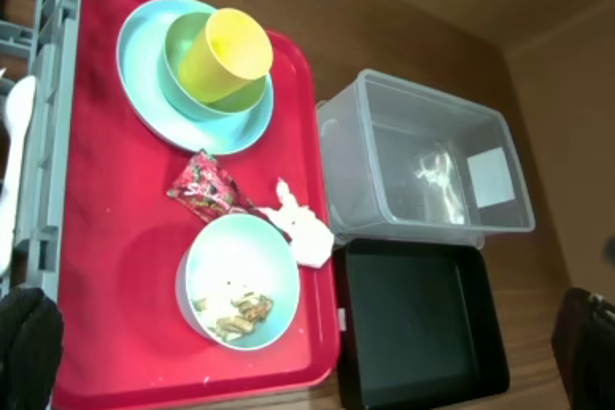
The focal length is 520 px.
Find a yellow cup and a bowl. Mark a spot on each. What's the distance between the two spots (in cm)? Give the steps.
Yellow cup: at (228, 61), depth ≈ 48.0 cm
Bowl: at (237, 256), depth ≈ 49.9 cm
Gap in the image plane ≈ 18.6 cm
Depth gap = 49.9 − 48.0 = 1.9 cm
Distance = √(gap in the image plane² + depth gap²) = √(18.6² + 1.9²) = 18.7 cm
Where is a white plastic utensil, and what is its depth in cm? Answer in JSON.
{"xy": [18, 105], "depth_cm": 39.5}
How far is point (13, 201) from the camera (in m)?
0.375
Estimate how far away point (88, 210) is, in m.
0.439
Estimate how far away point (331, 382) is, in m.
0.530
